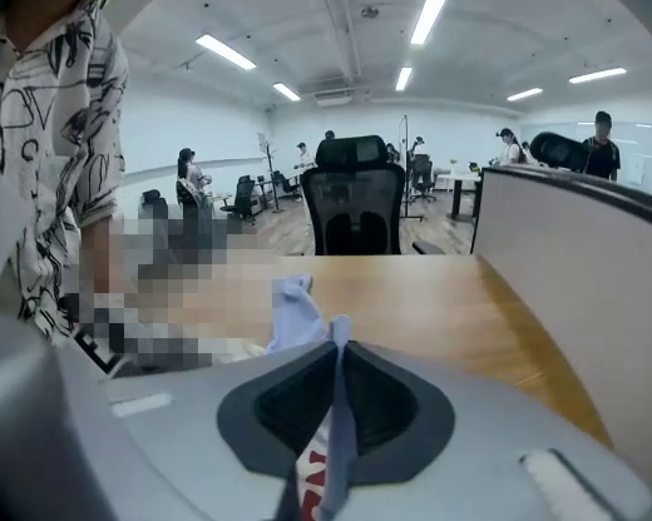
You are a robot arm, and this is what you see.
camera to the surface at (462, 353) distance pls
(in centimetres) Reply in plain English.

The surface at (462, 353) is at a depth of 22.3 centimetres.

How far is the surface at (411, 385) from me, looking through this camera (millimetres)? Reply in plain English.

Along the camera's viewing axis, the surface at (411, 385) is 60 millimetres out.

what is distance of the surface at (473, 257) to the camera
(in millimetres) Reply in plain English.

Looking through the camera, the surface at (473, 257) is about 437 millimetres away.

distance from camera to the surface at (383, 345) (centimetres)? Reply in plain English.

In this image, the depth of the surface at (383, 345) is roughly 26.8 centimetres.

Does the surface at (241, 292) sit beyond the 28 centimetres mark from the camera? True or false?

True

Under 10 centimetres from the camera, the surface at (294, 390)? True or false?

True

